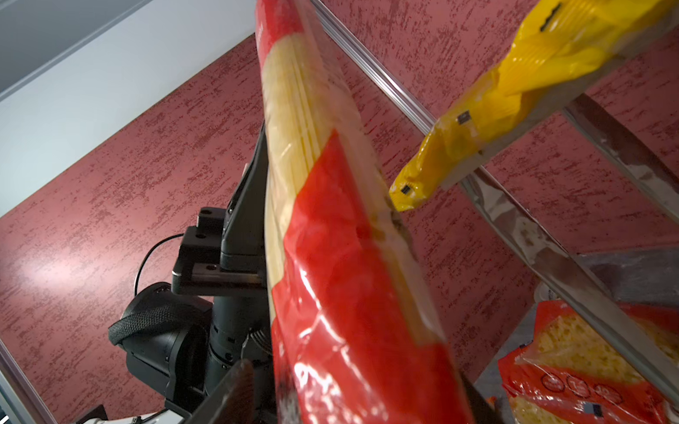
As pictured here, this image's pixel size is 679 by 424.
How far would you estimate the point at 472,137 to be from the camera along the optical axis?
0.168 meters

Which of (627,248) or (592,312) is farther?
(627,248)

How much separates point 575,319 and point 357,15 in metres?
0.723

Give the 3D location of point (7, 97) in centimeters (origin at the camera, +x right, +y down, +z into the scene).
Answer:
(-81.6, -26.4, 71.2)

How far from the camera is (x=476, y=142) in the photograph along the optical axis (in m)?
0.170

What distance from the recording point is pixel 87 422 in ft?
1.081

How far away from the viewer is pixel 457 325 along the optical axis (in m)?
0.683

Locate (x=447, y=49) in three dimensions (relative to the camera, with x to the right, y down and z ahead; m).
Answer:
(0.216, -0.305, 0.585)

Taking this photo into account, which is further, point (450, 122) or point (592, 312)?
point (592, 312)

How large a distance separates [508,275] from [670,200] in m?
0.445

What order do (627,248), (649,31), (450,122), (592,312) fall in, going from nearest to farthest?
(649,31)
(450,122)
(592,312)
(627,248)

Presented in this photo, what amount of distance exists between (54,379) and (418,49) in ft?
3.258

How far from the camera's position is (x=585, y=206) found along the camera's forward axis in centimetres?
58.8

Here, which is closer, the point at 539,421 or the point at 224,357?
the point at 224,357

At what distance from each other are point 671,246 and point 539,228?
1.408 feet

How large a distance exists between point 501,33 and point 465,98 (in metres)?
0.429

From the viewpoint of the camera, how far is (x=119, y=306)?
0.627 m

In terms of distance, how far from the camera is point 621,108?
43.0 cm

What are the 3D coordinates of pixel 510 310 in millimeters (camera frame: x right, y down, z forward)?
(405, 220, 701)

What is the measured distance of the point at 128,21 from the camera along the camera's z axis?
78.2cm

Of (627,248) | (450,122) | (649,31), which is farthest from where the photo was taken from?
(627,248)

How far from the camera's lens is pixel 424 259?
0.709 meters

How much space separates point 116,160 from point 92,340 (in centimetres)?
37.4
